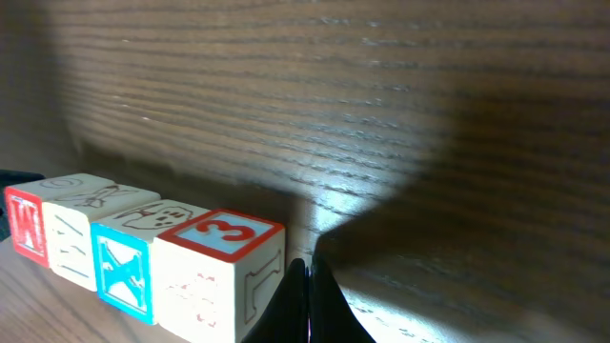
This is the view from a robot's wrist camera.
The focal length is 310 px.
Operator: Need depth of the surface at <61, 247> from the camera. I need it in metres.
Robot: 0.115 m
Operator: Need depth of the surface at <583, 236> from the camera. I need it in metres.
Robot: 0.068 m
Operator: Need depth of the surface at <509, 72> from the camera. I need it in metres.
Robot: 0.069 m
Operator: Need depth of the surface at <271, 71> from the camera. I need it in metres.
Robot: 0.096 m
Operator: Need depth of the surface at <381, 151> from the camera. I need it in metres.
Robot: 0.085 m
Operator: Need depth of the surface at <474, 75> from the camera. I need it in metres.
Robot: 0.072 m
